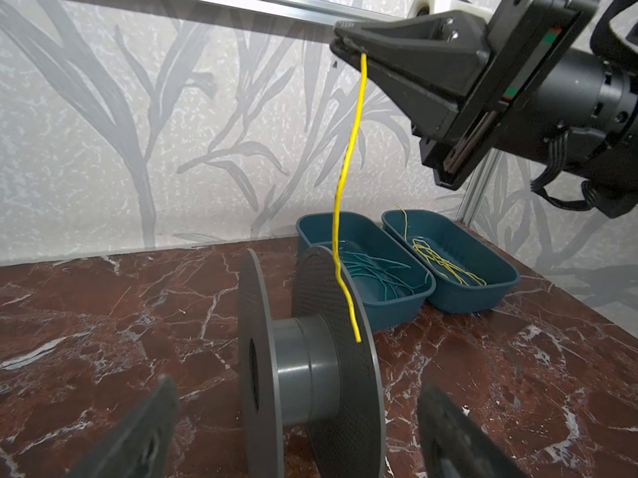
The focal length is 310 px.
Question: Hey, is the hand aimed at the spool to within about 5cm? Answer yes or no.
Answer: No.

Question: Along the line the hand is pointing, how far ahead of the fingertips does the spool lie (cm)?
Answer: Roughly 9.9cm.

